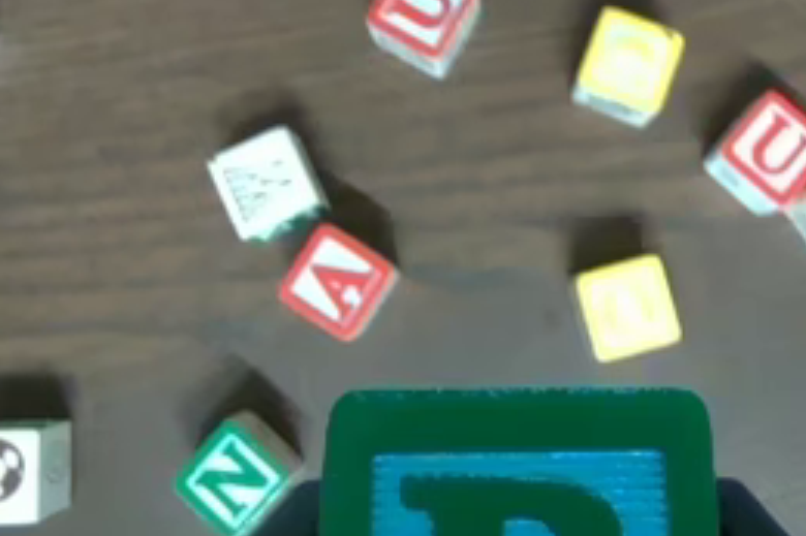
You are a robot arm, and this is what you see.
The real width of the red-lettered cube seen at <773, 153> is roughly 4 centimeters.
